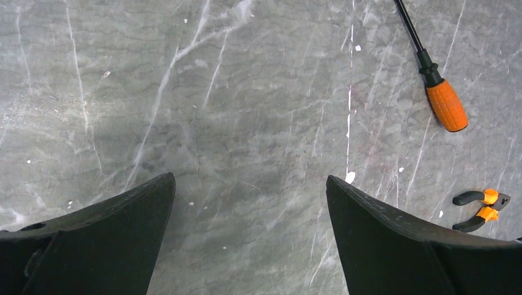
Laterally, the screwdriver lies away from the gripper tips by 0.216 m right.
For the fingertips to be even with the screwdriver, the arm must advance 0.149 m.
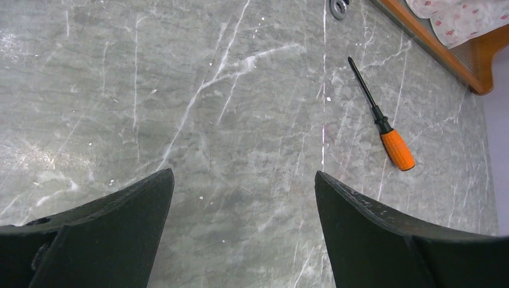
Laterally, the screwdriver lies away from the gripper tips by 0.213 m right.
For the fingertips to be even with the screwdriver, the arm must advance 0.154 m.
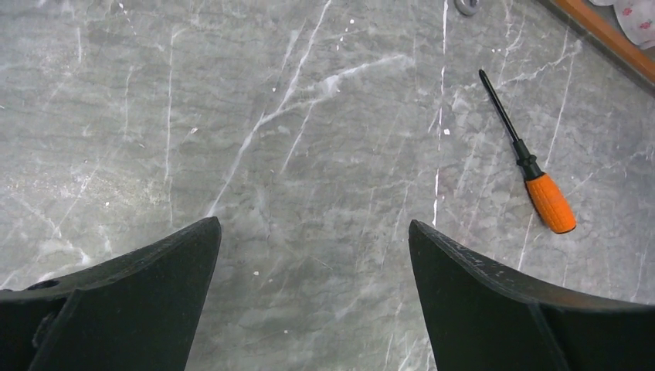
Laterally, the screwdriver lies away from the gripper tips by 0.229 m right.
For the fingertips to be even with the screwdriver, the arm must advance 0.121 m.
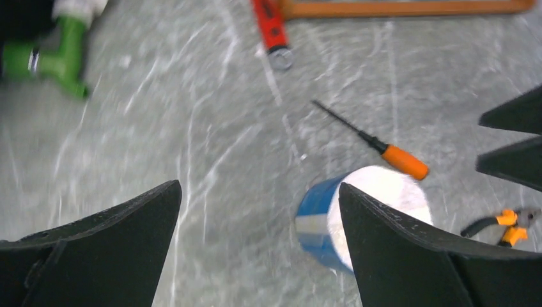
Laterally, the screwdriver at (401, 160) lies away from the gripper tips by 0.183 m right.
For the fingertips to be even with the screwdriver at (401, 160), the arm must advance 0.151 m.
